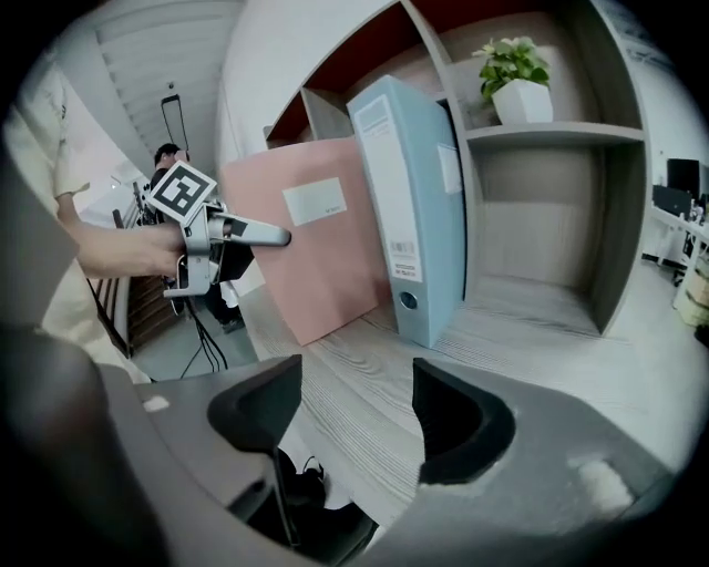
please estimate depth for the binder @ (410,210)
I need it in centimeters. -> 14.9cm.
What's the z-distance of the box @ (316,248) from the camera? I need it in centimeters. -> 25.3cm.
What is the distance between the camera and pixel (369,328)? I need it in centimeters. -> 29.3cm.
What distance separates pixel (399,319) from the camera? I need it in centimeters. -> 23.9cm.
